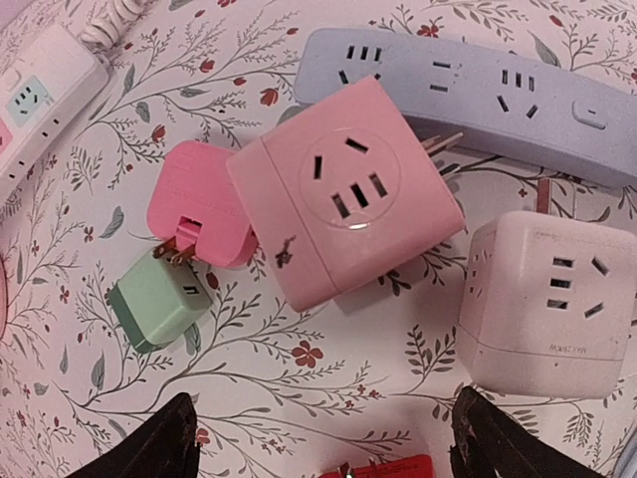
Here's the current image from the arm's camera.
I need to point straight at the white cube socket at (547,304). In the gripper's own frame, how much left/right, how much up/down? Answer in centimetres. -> 6.7 centimetres right and 3.4 centimetres up
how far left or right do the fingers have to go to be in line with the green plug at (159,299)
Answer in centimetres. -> 7.8 centimetres left
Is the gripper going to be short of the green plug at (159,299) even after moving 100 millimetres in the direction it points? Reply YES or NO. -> NO
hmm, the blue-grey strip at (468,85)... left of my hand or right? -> right
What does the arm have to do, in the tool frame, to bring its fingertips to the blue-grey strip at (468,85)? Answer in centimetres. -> 6.2 centimetres right, 9.3 centimetres up and 7.7 centimetres forward
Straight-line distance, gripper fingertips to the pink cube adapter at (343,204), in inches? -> about 2.5 inches
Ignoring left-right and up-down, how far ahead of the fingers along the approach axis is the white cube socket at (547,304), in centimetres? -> about 0.5 centimetres
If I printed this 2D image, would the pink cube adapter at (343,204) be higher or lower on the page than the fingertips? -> higher
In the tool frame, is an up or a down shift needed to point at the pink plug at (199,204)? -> up
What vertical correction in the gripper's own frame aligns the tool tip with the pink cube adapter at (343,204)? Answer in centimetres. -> 5.4 centimetres up
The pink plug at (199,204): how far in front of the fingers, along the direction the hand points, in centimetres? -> about 9.1 centimetres
